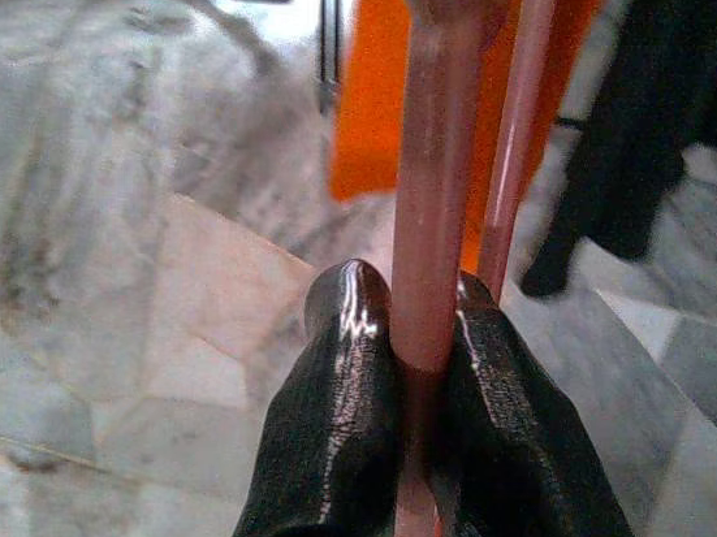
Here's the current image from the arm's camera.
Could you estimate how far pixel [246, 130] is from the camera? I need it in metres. 1.077 m
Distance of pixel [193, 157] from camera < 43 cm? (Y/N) N
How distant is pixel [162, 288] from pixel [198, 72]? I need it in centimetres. 54.4 cm
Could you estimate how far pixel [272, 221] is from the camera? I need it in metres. 0.958 m
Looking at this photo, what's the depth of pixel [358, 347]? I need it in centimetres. 6.7 cm
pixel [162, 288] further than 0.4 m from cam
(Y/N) Y
